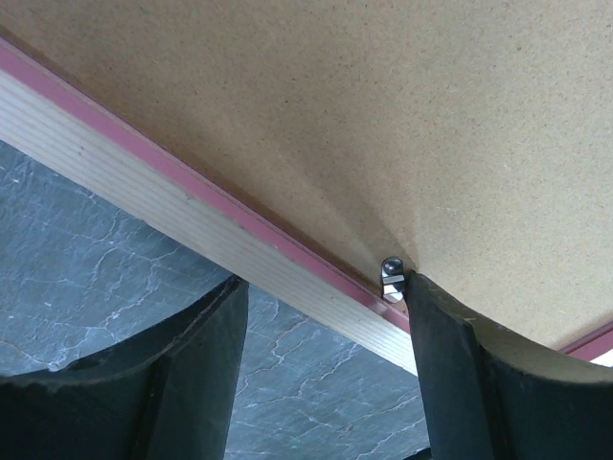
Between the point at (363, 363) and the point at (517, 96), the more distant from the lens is the point at (363, 363).
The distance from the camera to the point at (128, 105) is 0.103 m.
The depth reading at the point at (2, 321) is 0.155 m.
